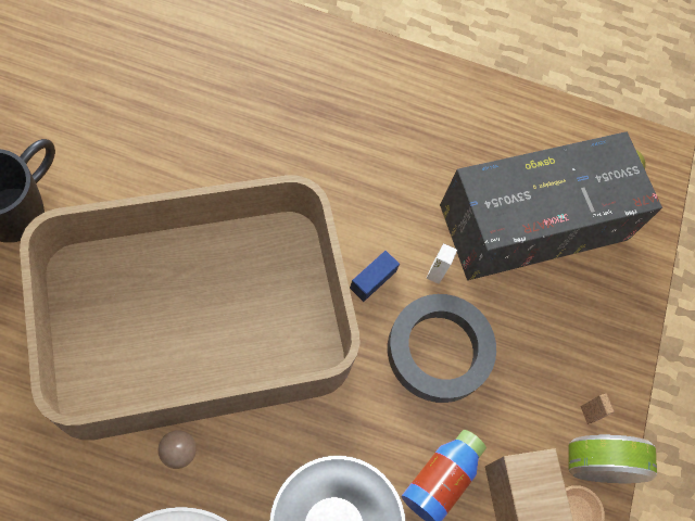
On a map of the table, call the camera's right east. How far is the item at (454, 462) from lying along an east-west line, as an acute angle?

50°

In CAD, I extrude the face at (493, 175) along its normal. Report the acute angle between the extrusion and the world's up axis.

0°

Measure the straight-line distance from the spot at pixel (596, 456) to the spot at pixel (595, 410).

7.1 centimetres

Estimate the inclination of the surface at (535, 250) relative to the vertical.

0°

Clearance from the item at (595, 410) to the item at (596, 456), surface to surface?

2.5 centimetres

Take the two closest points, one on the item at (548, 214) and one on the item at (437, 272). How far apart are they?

2.1 centimetres

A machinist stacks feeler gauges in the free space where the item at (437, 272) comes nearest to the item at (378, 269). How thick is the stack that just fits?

3.5 centimetres

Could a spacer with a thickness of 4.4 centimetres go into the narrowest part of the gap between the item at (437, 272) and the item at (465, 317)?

nope

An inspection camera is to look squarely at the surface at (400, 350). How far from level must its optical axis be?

90°

